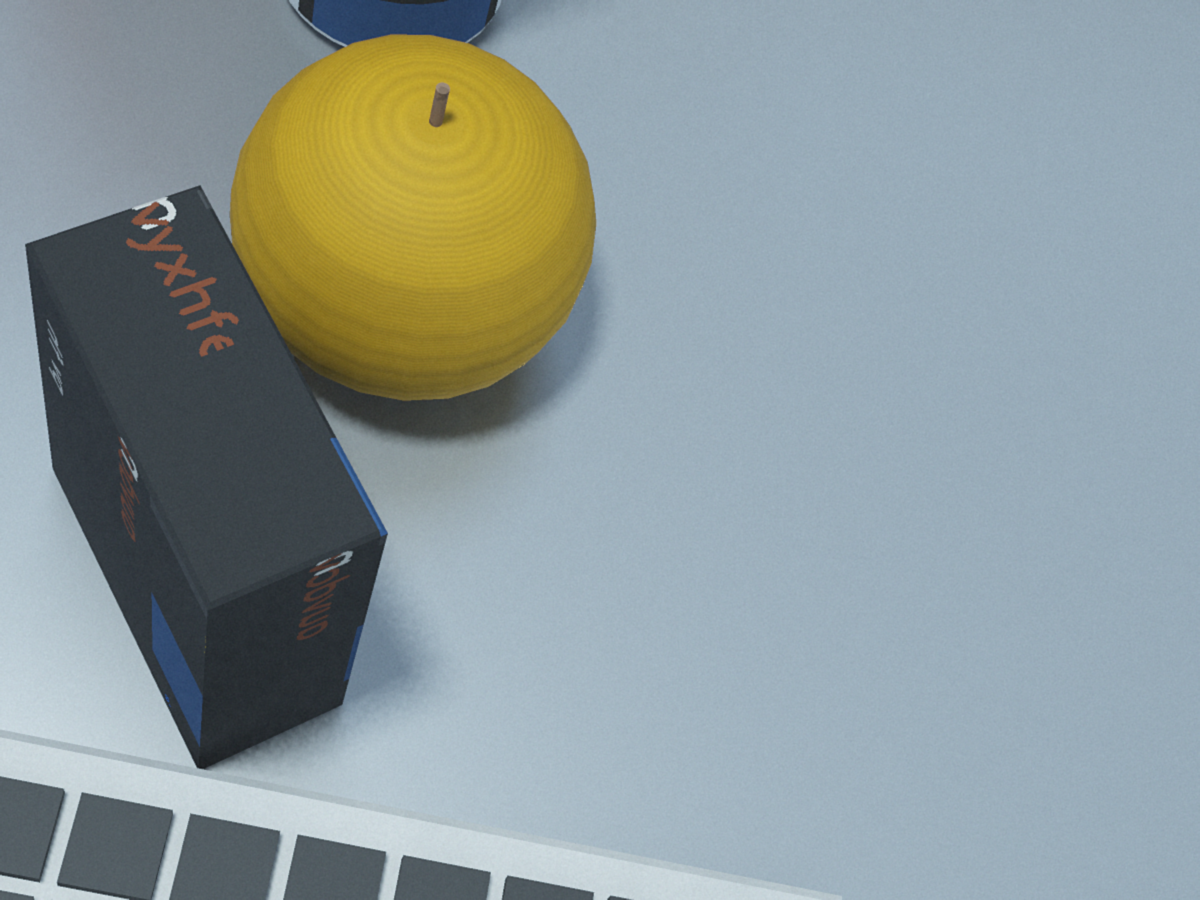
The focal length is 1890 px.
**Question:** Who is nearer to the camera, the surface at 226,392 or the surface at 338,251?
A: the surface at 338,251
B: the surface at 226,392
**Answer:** B

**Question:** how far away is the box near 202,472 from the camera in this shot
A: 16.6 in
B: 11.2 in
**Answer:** B

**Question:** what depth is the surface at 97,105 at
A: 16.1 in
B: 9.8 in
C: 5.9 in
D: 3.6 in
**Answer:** A

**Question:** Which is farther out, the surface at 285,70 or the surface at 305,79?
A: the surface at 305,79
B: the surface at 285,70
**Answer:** B

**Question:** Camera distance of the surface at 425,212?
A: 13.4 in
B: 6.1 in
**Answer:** A

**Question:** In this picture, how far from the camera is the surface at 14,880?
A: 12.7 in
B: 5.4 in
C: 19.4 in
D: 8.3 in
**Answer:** A

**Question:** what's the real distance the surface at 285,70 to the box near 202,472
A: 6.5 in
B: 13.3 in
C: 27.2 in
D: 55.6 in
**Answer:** A

